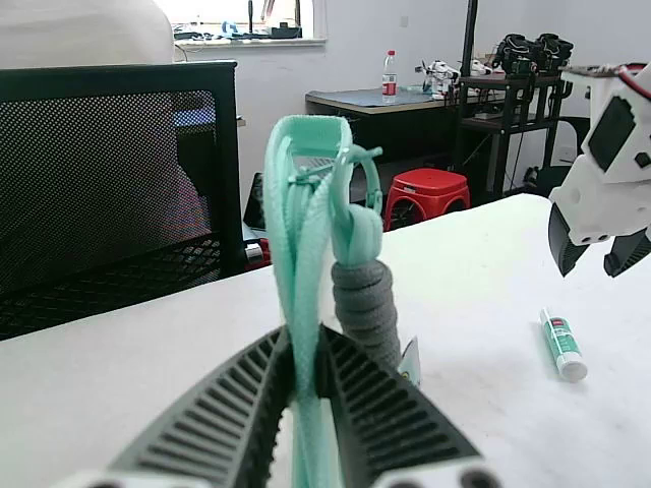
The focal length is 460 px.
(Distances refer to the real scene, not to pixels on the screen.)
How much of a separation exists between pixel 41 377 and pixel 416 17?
3.060 m

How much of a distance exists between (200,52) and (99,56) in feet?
6.575

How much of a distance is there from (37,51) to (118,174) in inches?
7.48

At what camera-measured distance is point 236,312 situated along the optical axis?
434mm

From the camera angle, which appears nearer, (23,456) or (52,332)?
(23,456)

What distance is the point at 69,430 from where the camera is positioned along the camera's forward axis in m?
0.324

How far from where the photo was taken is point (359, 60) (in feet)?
9.323

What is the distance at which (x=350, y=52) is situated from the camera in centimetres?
279.8

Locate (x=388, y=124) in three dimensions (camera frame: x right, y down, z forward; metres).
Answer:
(0.347, -0.663, 2.591)

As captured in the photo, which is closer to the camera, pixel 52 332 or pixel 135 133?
pixel 52 332

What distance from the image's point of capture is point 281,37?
2643 mm

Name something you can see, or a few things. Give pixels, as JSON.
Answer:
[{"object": "pouch", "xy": [305, 202]}]

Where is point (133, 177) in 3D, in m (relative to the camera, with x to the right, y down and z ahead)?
(-0.277, -0.093, 0.663)

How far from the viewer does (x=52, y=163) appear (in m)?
0.597

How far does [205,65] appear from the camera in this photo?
0.614 metres

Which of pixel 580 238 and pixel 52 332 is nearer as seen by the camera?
pixel 580 238

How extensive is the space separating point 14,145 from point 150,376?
1.270ft

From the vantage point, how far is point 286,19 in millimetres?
2627
